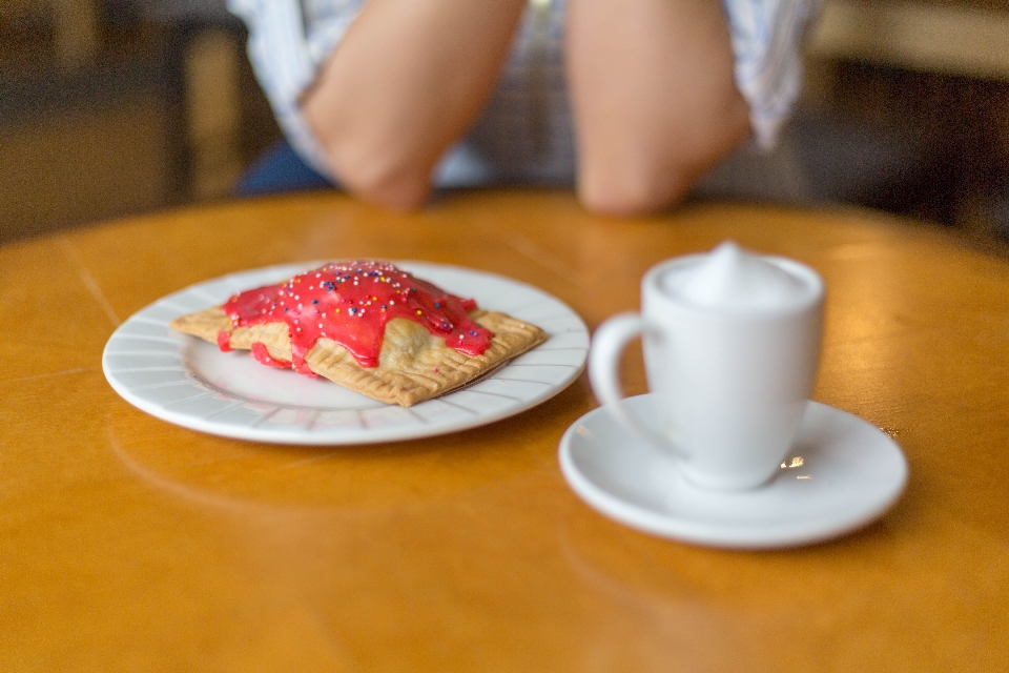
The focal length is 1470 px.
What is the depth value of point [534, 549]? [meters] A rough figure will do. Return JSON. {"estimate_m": 0.51}
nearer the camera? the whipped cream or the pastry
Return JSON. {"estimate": "whipped cream"}
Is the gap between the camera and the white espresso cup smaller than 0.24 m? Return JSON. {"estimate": false}
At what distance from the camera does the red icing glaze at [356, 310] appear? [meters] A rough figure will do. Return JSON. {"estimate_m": 0.61}
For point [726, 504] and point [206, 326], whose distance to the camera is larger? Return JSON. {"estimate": "point [206, 326]"}
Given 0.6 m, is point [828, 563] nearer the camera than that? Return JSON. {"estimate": true}
